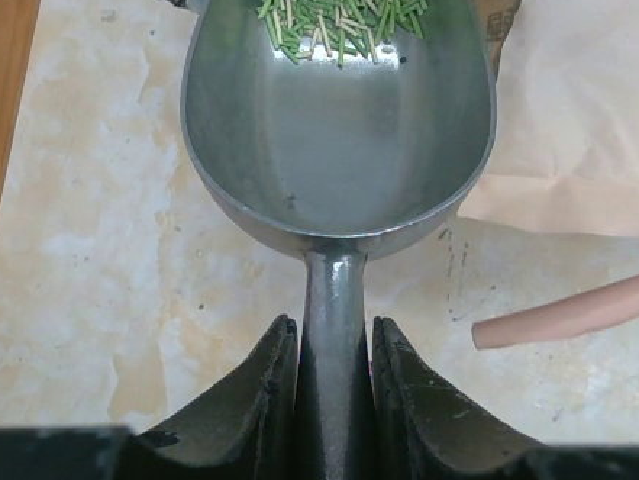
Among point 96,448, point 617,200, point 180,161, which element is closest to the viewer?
point 96,448

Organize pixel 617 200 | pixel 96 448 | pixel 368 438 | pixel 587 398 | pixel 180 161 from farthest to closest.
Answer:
pixel 180 161 > pixel 587 398 > pixel 617 200 > pixel 368 438 > pixel 96 448

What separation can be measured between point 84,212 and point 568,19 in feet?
0.736

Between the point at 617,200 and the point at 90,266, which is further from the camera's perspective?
the point at 90,266

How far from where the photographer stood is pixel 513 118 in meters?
0.153

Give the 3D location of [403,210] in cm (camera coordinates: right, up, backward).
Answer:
(2.4, 0.8, -16.1)

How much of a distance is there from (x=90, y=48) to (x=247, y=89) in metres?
0.144

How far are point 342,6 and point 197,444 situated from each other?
151mm

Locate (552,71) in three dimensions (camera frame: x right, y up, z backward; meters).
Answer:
(0.062, 0.044, -0.149)

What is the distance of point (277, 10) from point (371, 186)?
6.5 cm

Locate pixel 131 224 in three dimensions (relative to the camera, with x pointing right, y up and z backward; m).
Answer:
(-0.089, 0.007, -0.271)

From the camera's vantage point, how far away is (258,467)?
74 millimetres

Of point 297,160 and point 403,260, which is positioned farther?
point 403,260

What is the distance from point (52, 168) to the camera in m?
0.280

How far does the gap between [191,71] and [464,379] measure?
16.7 centimetres

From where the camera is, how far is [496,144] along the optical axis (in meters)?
0.155

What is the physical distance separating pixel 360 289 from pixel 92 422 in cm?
19.6

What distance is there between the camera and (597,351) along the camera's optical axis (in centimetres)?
23.2

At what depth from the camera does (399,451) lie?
89 mm

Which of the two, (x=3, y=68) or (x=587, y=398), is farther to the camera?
(x=3, y=68)

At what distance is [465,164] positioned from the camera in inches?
5.67

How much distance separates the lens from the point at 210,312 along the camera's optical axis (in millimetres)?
262

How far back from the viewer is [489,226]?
243 mm
